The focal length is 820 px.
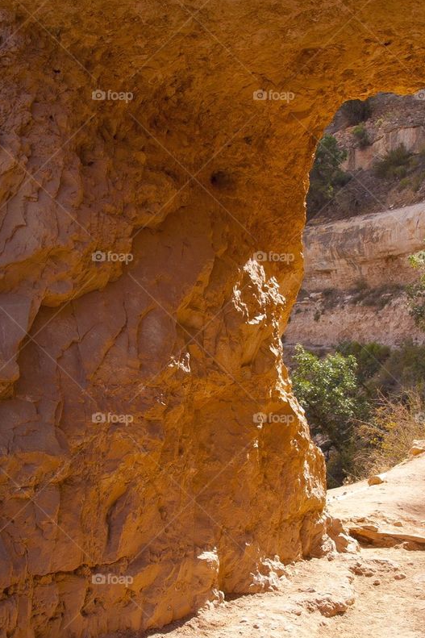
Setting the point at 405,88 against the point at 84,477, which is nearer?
the point at 84,477

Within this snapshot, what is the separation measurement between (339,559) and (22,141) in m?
4.48

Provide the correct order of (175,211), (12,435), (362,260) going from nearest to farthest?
(12,435), (175,211), (362,260)

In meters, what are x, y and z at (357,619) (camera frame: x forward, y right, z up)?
(6.04, 1.10, -2.27)

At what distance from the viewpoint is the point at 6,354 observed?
4.73m

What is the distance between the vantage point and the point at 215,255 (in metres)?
6.17

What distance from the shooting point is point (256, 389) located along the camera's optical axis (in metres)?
6.59

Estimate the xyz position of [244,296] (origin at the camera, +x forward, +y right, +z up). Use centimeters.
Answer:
(648, 26, 18)

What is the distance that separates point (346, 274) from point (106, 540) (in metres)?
22.7

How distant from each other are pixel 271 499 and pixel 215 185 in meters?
2.56

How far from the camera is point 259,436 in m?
6.68

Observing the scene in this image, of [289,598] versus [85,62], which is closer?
[85,62]

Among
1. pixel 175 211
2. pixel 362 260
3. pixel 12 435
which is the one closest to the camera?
pixel 12 435

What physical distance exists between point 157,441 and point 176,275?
117 centimetres

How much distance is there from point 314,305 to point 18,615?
76.7ft

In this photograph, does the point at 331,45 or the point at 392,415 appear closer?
the point at 331,45

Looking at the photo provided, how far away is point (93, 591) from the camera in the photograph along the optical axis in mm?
5193

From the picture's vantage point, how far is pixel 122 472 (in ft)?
17.6

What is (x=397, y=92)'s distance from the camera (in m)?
6.39

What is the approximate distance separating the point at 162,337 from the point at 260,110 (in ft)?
5.96

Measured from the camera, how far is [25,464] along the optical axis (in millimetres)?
4825

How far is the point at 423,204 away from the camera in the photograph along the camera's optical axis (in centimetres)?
2448

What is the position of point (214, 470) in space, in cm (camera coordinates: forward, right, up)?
(617, 2, -116)
